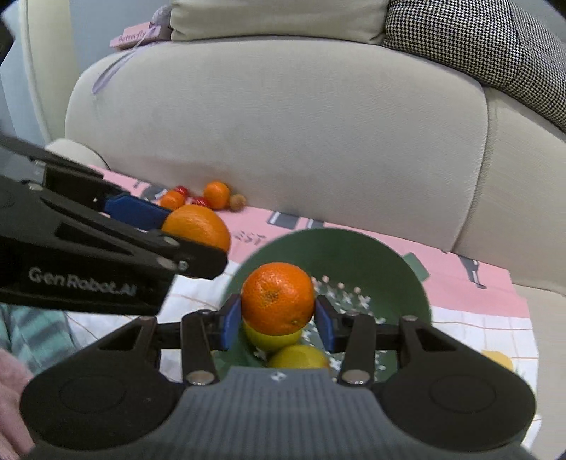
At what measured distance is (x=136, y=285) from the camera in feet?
0.24

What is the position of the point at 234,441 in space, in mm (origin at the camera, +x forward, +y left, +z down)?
(36, 8, 35)

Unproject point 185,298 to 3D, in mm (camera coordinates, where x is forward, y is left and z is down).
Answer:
(288, 111, 68)

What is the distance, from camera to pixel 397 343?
8.7 cm

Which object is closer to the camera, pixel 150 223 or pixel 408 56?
pixel 150 223

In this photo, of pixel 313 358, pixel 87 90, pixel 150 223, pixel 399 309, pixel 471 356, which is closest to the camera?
pixel 471 356

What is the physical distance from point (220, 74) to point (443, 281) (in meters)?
0.45

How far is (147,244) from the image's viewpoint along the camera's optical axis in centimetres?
8.4

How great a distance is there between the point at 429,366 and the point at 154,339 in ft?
0.28

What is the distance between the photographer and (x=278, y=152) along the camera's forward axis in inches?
14.78

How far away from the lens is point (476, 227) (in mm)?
327

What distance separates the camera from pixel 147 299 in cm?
7.6

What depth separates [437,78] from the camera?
0.910ft

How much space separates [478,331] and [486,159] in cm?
24.0

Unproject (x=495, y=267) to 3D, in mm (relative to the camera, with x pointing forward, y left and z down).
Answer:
(325, -346, 46)

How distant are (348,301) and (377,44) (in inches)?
15.57

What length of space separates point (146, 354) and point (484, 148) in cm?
42.9

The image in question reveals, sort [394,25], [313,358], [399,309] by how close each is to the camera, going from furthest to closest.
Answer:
[394,25] → [399,309] → [313,358]

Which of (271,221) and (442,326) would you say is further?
(271,221)

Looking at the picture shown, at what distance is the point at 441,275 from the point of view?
311mm

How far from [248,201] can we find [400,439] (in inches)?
16.14

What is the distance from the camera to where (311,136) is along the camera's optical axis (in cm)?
35.2

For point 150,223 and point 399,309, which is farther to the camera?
point 399,309
